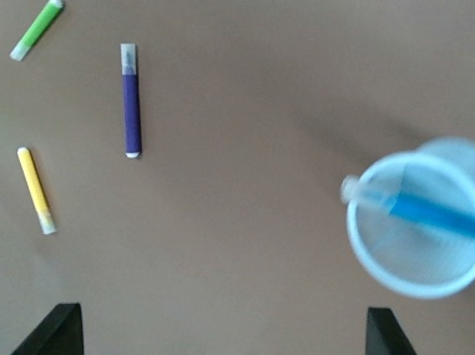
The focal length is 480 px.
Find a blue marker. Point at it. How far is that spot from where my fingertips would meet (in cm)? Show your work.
Where the fingertips would meet: at (229, 318), depth ≈ 16.4 cm
Blue marker: at (126, 47), depth ≈ 55.0 cm
Forward = object depth − fingertip depth = 55.0 − 16.4 = 38.6 cm
Right of the fingertips ≈ -14.3 cm
Down from the fingertips ≈ -16.8 cm
Distance = √(forward² + right² + down²) = √(38.6² + (-14.3)² + (-16.8)²) = 44.5 cm
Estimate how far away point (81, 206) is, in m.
0.654
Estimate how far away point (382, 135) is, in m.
0.401
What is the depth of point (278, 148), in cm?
46.0
